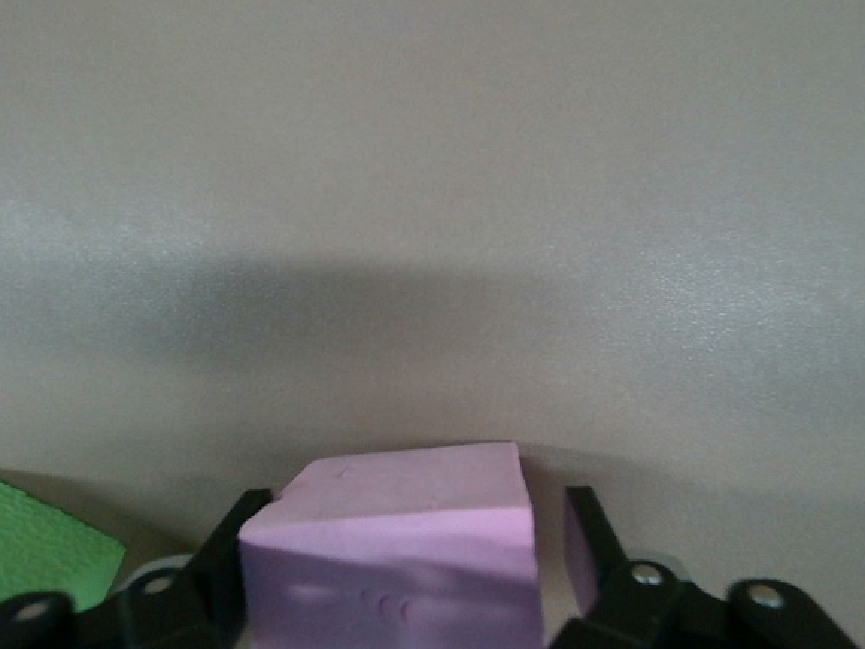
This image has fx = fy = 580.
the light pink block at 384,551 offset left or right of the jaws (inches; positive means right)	-0.2
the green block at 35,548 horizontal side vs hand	left
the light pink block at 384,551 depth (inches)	4.7
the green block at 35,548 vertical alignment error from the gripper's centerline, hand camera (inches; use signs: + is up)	-0.6
